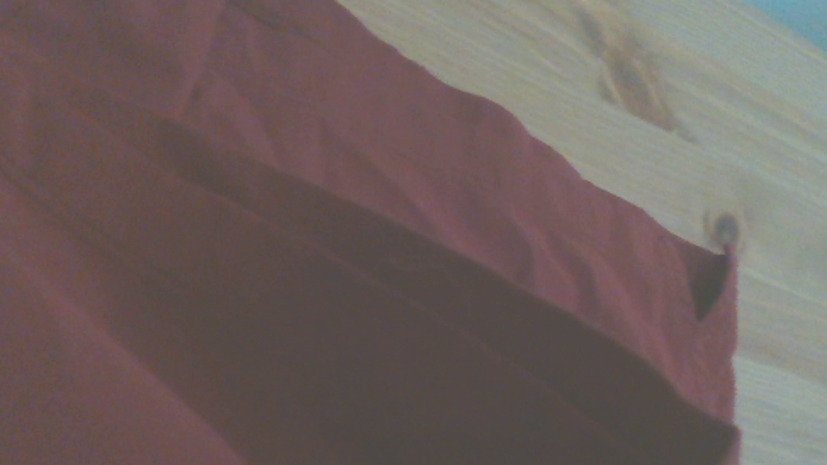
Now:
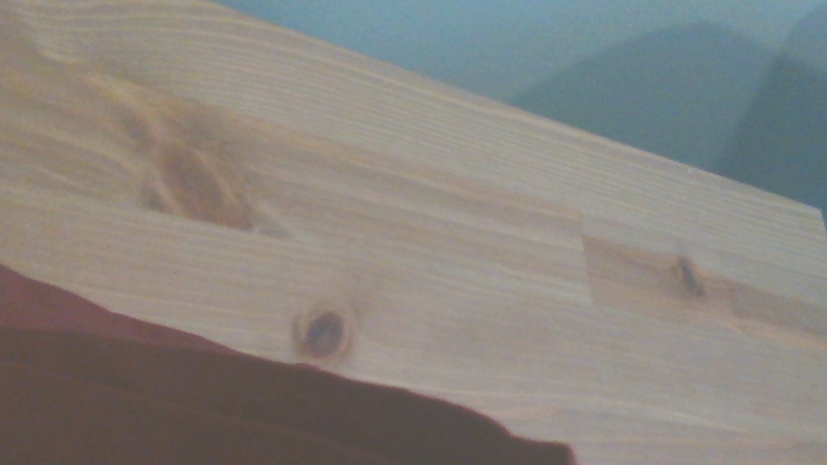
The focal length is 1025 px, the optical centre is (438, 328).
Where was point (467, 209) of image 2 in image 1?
[821, 147]
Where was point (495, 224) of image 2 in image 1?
out of view
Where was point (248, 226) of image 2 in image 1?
[670, 128]
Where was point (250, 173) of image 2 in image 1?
[668, 84]
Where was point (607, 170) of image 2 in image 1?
out of view
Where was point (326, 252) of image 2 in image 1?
[724, 162]
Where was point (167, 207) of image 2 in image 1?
[615, 101]
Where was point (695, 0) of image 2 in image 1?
out of view
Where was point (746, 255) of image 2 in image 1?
out of view
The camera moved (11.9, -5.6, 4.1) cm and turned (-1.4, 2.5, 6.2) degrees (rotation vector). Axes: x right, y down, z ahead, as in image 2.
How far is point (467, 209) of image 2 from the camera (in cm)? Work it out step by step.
Match in image 1: (821, 147)
Lens distortion: small
With the camera's turn undone = (821, 147) rotated by (1.4, -2.5, -6.2) degrees = (750, 86)
Parallax in x = 750 - 467 = 283 px
Pixels from centre = 750 - 438 = 312 px
Depth = (focal length * move right - pixels from centre * move ahead) / parallax = (1025 * 11.9 - 312 * 4.1) / 283 = (12197.5 - 1279.2) / 283 = 10918.3 / 283 = 38.6 cm
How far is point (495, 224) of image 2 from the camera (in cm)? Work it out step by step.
Match in image 1: out of view, so can't triangulate
Estimated depth ~ 39.7 cm
